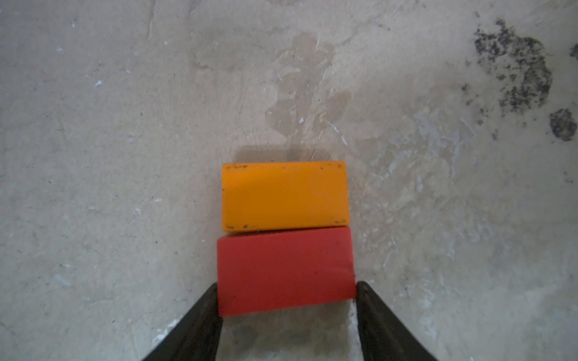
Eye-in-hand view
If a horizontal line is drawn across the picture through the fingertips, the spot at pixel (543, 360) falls below it.
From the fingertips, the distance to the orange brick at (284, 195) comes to 0.04 meters.
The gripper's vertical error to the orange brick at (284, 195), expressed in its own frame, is 0.04 meters up.
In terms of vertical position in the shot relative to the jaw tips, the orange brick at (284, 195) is further up.
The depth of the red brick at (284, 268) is 0.09 meters.
